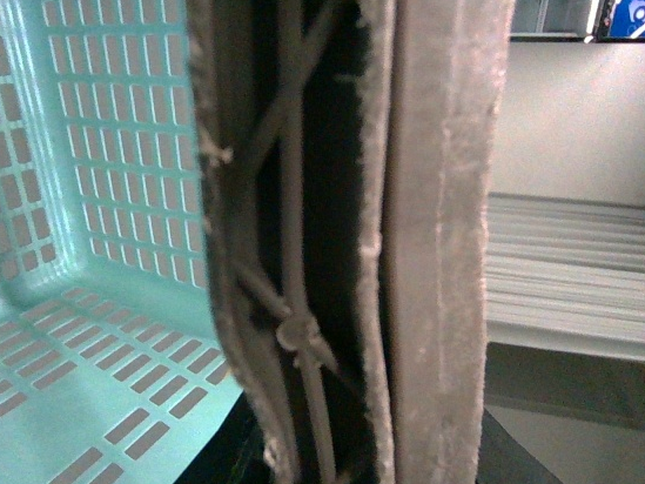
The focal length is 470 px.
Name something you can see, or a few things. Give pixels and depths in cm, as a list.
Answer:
- basket [58, 340]: 29.3 cm

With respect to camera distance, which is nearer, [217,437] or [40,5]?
[217,437]

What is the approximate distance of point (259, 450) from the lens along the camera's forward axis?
0.073 metres

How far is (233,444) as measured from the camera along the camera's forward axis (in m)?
0.072

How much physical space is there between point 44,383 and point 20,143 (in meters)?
0.154

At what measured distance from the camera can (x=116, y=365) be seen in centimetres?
27.6

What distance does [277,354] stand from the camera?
0.076m

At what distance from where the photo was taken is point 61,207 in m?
0.326

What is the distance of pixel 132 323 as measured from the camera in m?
0.311

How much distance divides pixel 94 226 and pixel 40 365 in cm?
10.5

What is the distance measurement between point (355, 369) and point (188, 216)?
0.244 meters

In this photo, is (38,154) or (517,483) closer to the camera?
(517,483)

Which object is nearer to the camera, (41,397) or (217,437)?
(217,437)

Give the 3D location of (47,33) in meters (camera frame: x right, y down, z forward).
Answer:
(-0.172, -0.130, 0.283)

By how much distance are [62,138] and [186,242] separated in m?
0.112

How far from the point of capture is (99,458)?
225mm

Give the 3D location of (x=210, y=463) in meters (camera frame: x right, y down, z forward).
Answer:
(-0.016, 0.033, 0.068)

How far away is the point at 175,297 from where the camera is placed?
323mm
